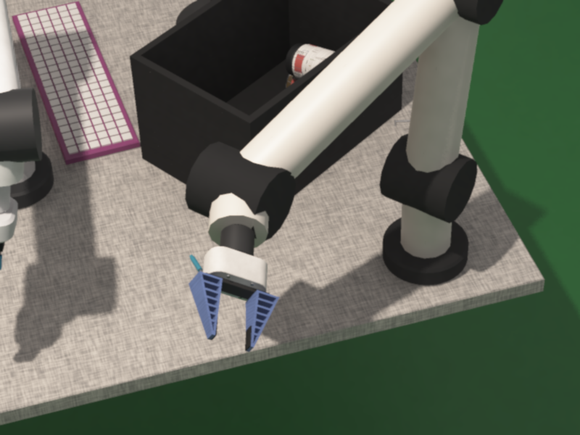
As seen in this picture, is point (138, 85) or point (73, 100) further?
point (73, 100)

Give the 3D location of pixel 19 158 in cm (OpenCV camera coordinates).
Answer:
(-36.0, -7.9, 206.6)

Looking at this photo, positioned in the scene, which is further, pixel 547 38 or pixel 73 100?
pixel 547 38

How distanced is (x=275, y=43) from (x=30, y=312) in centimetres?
70.0

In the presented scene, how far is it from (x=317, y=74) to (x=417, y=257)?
1.078 ft

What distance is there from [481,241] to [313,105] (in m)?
0.518

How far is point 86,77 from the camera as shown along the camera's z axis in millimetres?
2775

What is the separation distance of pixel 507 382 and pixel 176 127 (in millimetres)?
984

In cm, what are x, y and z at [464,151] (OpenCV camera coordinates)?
(29.5, -11.1, 262.8)

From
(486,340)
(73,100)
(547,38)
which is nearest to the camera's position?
(73,100)

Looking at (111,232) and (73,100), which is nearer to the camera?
(111,232)

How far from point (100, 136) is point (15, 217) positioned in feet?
1.731

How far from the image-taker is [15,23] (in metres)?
2.900

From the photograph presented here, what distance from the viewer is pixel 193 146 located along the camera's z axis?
2.505 metres

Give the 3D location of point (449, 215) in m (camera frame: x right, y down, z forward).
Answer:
(0.236, -0.003, 2.310)

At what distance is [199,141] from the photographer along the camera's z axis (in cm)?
248.6

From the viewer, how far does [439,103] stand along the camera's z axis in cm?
221.7

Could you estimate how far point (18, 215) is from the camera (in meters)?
2.546

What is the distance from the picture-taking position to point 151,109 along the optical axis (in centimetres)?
253.0

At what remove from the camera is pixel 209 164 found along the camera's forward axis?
2.067m

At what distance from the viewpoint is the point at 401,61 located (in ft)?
6.896

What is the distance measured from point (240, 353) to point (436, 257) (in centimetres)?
34.2

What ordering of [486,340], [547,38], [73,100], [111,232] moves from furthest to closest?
[547,38], [486,340], [73,100], [111,232]
